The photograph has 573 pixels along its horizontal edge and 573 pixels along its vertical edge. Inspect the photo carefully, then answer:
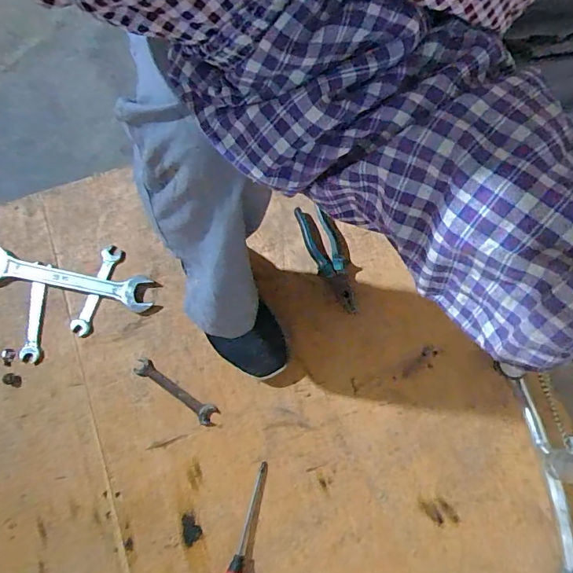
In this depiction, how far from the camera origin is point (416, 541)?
605 mm

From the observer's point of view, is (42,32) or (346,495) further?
(42,32)

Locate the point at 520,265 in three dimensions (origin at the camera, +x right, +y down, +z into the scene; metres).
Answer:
(0.101, -0.009, 0.185)

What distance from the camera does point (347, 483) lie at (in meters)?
0.63

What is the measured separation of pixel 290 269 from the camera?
0.73 meters

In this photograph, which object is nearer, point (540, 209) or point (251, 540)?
point (540, 209)

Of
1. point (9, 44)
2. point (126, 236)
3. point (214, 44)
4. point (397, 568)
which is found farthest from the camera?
point (9, 44)

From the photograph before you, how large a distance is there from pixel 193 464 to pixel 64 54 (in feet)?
2.76

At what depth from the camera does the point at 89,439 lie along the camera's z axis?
64.9 cm

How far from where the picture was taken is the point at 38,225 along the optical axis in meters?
0.74

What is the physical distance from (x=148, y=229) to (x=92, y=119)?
10.59 inches

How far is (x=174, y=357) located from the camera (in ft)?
2.21

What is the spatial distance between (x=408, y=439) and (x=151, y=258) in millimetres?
494

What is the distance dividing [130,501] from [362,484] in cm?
32.7

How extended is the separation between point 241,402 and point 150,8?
1.826 feet

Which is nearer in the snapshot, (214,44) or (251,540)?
(214,44)

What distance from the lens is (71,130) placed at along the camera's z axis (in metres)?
0.80

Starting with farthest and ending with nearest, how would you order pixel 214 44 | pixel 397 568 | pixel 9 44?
pixel 9 44
pixel 397 568
pixel 214 44

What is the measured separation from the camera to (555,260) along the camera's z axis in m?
0.18

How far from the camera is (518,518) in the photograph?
0.61 m

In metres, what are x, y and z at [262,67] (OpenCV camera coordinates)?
(-0.011, -0.102, 0.198)

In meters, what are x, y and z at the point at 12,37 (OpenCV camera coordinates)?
(-0.577, -0.526, 0.913)

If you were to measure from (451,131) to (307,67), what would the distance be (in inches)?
2.88
